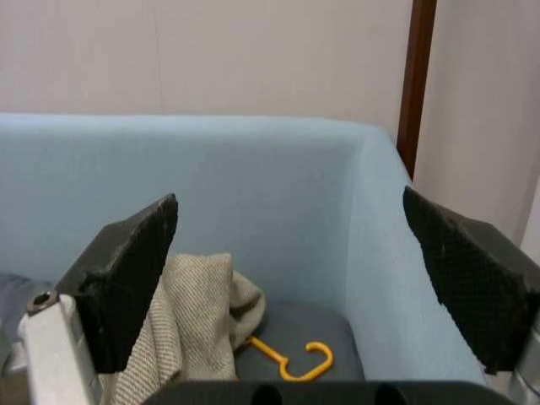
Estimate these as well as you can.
Question: The point at (363,166) or the garment at (190,325): which one is farther away from the camera?
Options: the point at (363,166) | the garment at (190,325)
Answer: the point at (363,166)

Question: the depth at the point at (80,219)?
Options: 812 mm | 1506 mm
Answer: 812 mm

Question: Who is nearer to the camera, the point at (269,343) or the point at (506,110)?
Options: the point at (506,110) | the point at (269,343)
Answer: the point at (269,343)

Question: Depth estimate for the point at (510,49), please.
Options: 430 mm | 683 mm
Answer: 683 mm

Question: Give me the range from the camera to the point at (434,180).
Options: 766 mm | 1380 mm
Answer: 766 mm

Question: I want to know how far the point at (381,94) is from the camera.
Options: 183 mm | 774 mm | 89 mm | 376 mm
Answer: 774 mm

Question: The point at (510,49) from the garment at (190,325), distance?
Options: 408 mm | 1958 mm | 4286 mm | 894 mm
Answer: 894 mm

